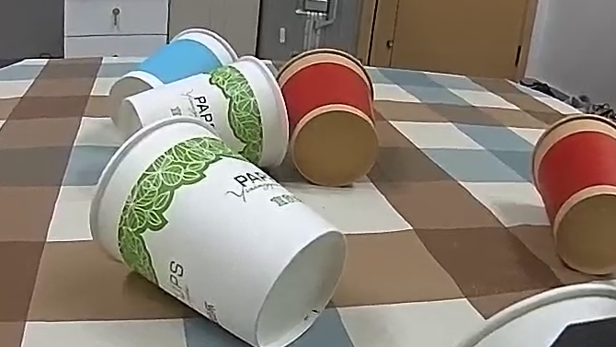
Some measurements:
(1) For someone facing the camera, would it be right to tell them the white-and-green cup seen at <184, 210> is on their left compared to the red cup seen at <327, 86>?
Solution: No
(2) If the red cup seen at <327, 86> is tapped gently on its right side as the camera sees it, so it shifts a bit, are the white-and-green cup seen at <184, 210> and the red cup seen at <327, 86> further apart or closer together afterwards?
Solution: Closer together
